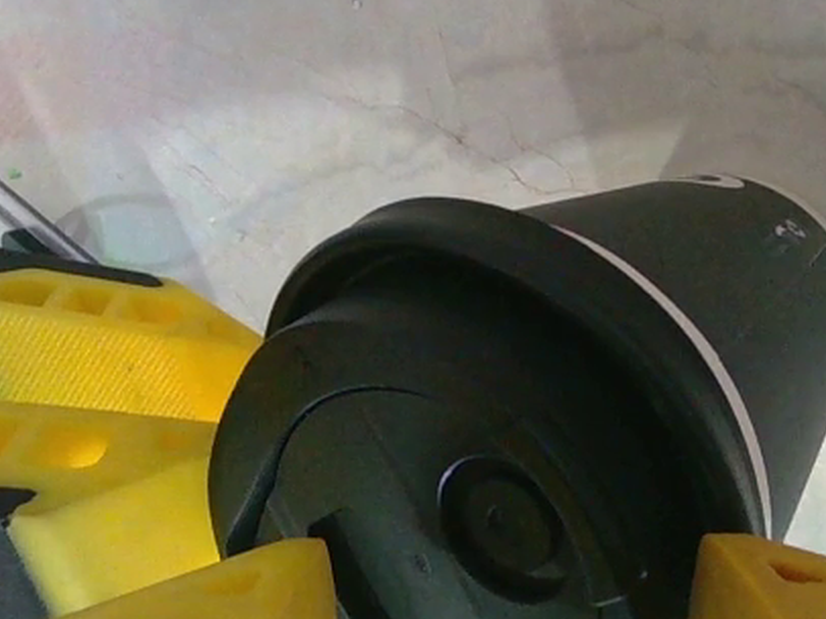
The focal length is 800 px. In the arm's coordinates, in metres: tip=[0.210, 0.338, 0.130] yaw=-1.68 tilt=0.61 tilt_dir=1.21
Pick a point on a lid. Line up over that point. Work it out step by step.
Lid: pixel (495, 483)
Where the gripper would land: (517, 579)
Offset right in the picture ≈ -0.004 m
Offset up in the picture ≈ 0.010 m
Picture right, in the arm's axes = (cos(yaw), sin(yaw)) = (cos(-1.68), sin(-1.68)) = (-0.109, -0.994)
Picture up, in the arm's axes = (-sin(yaw), cos(yaw)) = (0.994, -0.109)
Move = offset right × picture right + offset up × picture up = -0.004 × (-0.109, -0.994) + 0.010 × (0.994, -0.109) = (0.010, 0.003) m
Goal = tip + move = (0.210, 0.338) + (0.010, 0.003) = (0.220, 0.341) m
Distance to move = √(0.010² + 0.003²) = 0.010 m
Lined up to begin with (within 0.02 m)? 0.010 < 0.02, so yes
